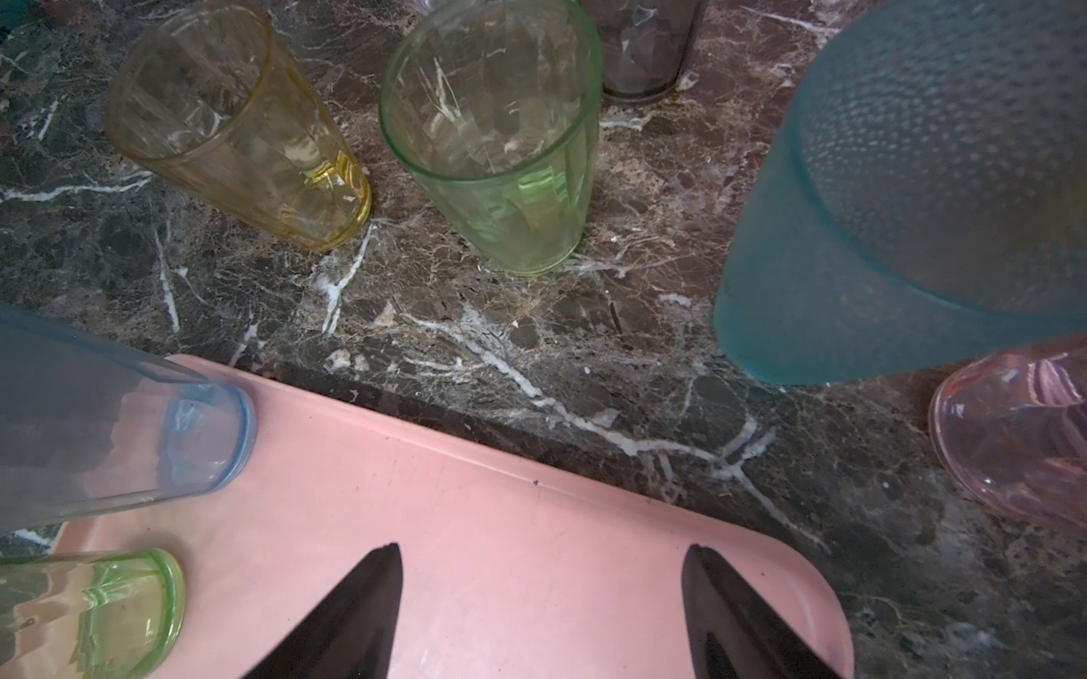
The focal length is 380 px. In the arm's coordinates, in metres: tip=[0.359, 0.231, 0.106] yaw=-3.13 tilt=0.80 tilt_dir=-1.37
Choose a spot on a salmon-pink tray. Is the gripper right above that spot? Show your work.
Salmon-pink tray: pixel (545, 557)
Going straight down, the gripper lands at: (571, 530)
Error right in the picture ≈ -0.012 m
Error up in the picture ≈ -0.011 m
Picture right, in the arm's axes = (cos(yaw), sin(yaw)) = (cos(-3.13), sin(-3.13)) = (-1.000, -0.012)
Picture up, in the arm's axes = (-sin(yaw), cos(yaw)) = (0.012, -1.000)
Move = error right × picture right + error up × picture up = -0.012 × (-1.000, -0.012) + (-0.011) × (0.012, -1.000) = (0.012, 0.011) m
Target = tip + move = (0.359, 0.231) + (0.012, 0.011) = (0.371, 0.242) m
Length of the move = √(0.012² + 0.011²) = 0.016 m
Lined up (within 0.02 m)? 0.016 < 0.02, so yes
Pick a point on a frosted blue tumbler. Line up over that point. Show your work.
Frosted blue tumbler: pixel (122, 432)
Going straight down, the gripper lands at: (571, 530)
Error right in the picture ≈ -0.174 m
Error up in the picture ≈ 0.038 m
Picture right, in the arm's axes = (cos(yaw), sin(yaw)) = (cos(-3.13), sin(-3.13)) = (-1.000, -0.012)
Picture up, in the arm's axes = (-sin(yaw), cos(yaw)) = (0.012, -1.000)
Move = error right × picture right + error up × picture up = -0.174 × (-1.000, -0.012) + 0.038 × (0.012, -1.000) = (0.174, -0.036) m
Target = tip + move = (0.359, 0.231) + (0.174, -0.036) = (0.533, 0.195) m
Length of the move = √(0.174² + (-0.036)²) = 0.178 m
Already lined up (within 0.02 m)? 0.178 ≥ 0.02, so no
